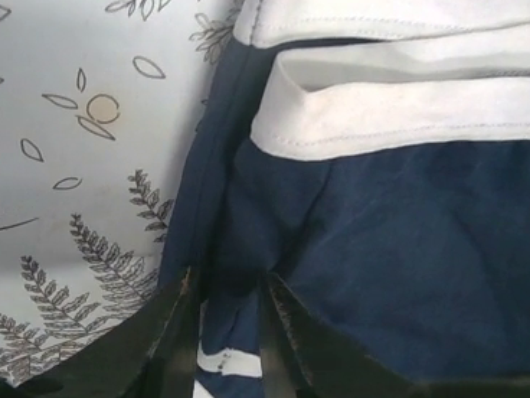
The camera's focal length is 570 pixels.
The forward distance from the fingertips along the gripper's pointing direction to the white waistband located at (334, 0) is 3.7 centimetres.
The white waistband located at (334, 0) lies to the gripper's right.
